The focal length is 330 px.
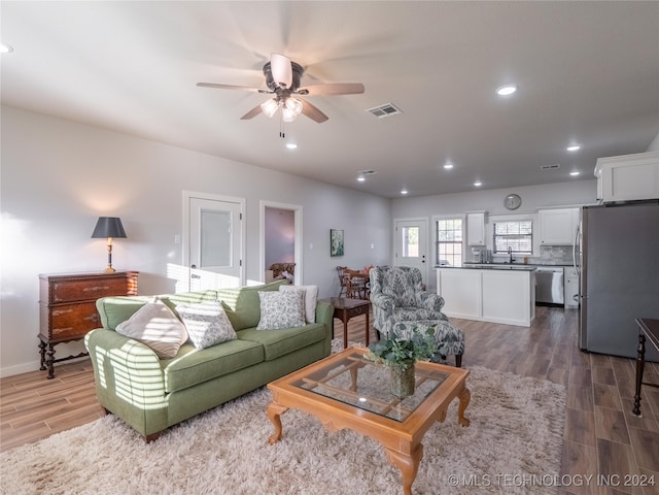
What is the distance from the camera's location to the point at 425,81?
2.78 metres

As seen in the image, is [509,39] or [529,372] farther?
[529,372]

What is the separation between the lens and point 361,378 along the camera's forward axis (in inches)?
87.7

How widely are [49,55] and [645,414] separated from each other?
16.8ft

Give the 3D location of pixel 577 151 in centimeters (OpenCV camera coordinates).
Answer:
(355, -138, 480)

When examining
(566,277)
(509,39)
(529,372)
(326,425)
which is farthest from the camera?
(566,277)

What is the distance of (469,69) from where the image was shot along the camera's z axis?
2582mm

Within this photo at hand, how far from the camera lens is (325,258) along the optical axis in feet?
23.5

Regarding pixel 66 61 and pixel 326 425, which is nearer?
pixel 326 425

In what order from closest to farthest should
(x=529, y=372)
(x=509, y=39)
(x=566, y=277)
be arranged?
(x=509, y=39) < (x=529, y=372) < (x=566, y=277)

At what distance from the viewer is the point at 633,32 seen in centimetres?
213

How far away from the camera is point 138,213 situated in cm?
423

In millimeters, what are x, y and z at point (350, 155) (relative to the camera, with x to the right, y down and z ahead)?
(318, -1388, 5039)

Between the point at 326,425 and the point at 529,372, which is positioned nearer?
the point at 326,425

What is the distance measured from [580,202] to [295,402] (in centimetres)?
770

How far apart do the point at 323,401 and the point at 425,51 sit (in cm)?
239

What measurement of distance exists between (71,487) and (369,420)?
1627 mm

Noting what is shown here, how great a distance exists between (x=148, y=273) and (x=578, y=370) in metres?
5.05

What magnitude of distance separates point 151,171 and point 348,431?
391 cm

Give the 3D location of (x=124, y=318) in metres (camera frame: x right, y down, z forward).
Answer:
(-1.60, 0.55, 2.61)

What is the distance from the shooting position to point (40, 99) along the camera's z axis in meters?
3.13

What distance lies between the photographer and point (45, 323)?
10.9ft

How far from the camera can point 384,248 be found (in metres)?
9.31
